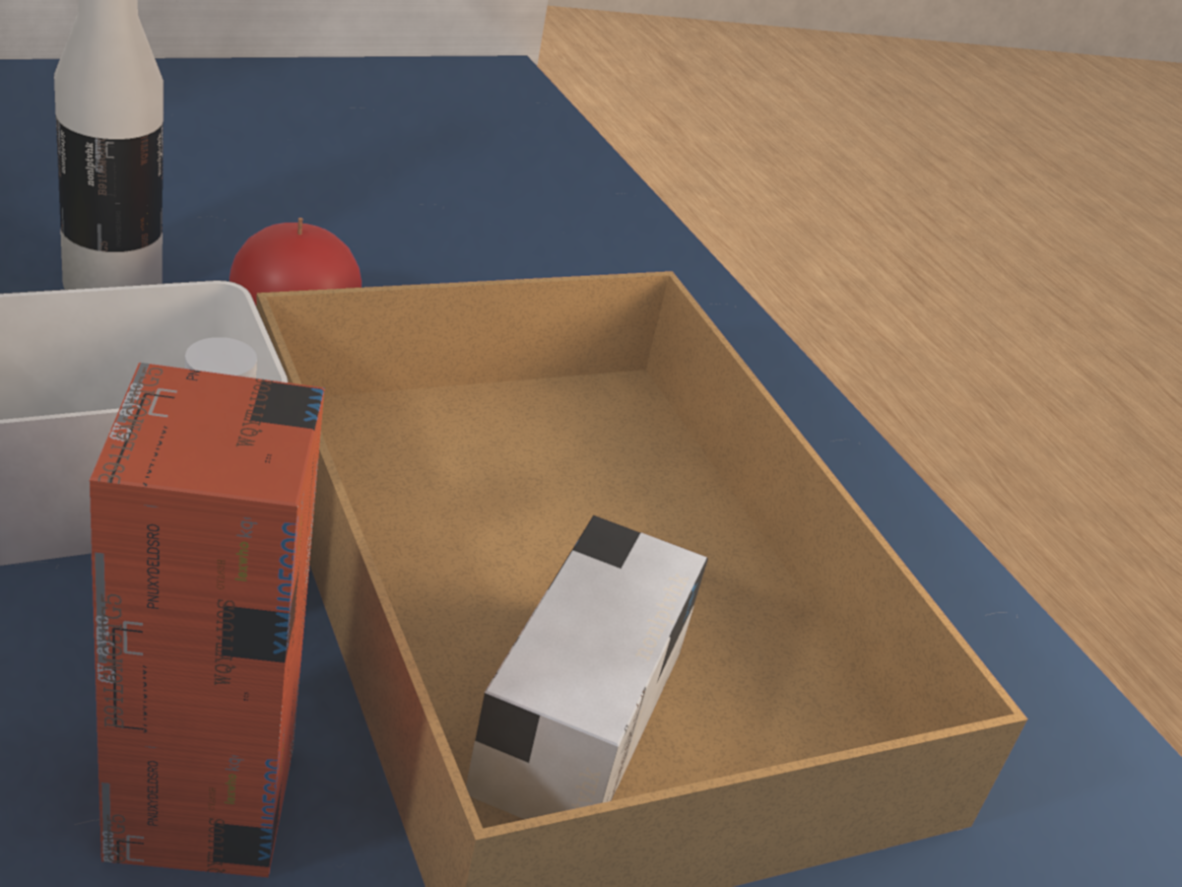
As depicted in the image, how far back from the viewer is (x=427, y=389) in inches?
34.78

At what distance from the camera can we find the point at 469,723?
676mm

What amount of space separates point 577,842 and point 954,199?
240.8cm

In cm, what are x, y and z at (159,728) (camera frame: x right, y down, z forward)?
(-16.1, 10.6, 53.9)

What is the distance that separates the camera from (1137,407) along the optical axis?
2.273 meters

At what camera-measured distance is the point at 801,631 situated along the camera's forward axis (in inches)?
30.29

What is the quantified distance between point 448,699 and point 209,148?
1.870 ft

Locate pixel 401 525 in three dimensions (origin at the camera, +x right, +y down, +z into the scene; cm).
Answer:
(-10.2, 4.4, 77.9)

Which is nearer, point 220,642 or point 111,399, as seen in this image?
point 220,642

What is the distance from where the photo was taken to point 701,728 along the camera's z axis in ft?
2.297

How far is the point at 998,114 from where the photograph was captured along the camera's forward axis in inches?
125.26

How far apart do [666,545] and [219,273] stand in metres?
0.409

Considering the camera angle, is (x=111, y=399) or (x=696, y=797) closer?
(x=696, y=797)

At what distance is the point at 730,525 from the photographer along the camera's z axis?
83.1 cm

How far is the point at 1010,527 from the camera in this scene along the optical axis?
1955 mm

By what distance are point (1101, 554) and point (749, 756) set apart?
4.573ft

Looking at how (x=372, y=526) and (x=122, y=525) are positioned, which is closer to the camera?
(x=122, y=525)
